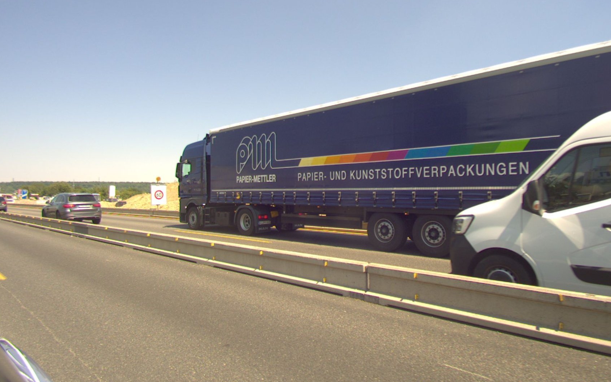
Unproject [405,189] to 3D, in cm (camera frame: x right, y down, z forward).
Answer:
(242, -4, 862)

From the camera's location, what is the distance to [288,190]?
11382 millimetres

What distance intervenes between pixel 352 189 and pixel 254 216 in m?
4.61

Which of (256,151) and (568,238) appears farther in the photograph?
(256,151)

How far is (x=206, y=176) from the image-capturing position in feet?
48.2

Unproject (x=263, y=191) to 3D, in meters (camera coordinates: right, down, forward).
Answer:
(-1.40, 0.03, 12.23)

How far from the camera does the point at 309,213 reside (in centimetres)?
1143

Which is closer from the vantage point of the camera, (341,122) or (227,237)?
(341,122)

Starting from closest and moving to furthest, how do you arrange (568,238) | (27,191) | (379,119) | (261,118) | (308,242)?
(568,238) → (379,119) → (308,242) → (261,118) → (27,191)

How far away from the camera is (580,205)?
4002mm

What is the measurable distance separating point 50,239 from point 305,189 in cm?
948

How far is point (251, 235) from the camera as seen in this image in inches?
518

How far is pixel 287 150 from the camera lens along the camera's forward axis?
37.7ft

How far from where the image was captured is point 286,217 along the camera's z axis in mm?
12248

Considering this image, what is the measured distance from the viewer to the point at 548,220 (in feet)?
14.0

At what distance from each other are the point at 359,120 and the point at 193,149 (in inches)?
340

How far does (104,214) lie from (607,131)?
66.0 feet

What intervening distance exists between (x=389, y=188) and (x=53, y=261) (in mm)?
8025

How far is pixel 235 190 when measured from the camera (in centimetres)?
1334

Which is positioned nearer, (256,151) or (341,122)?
(341,122)

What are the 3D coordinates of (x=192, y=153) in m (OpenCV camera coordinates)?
(-4.91, -1.58, 15.75)

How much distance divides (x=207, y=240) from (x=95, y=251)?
10.5 feet

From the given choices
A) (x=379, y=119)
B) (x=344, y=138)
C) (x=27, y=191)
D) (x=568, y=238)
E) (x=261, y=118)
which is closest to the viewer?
(x=568, y=238)
